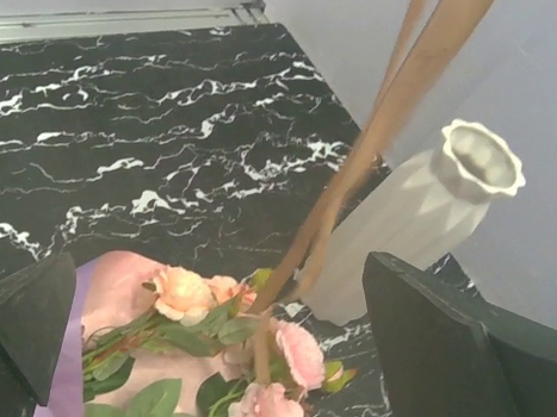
**Question:** Which side of the vase located at (421, 217) needs a block so the flower heads located at (299, 354) can't slide sideways into it, left or right, from the camera's view?
**Answer:** left

**Question:** Discarding the one that sits lower in the picture, which of the vase located at (421, 217) or the flower heads located at (299, 354) is kept?
**Answer:** the vase

**Question:** Which sits closer to the frame's right border: the flower heads located at (299, 354) or the vase located at (421, 217)?
**Answer:** the vase

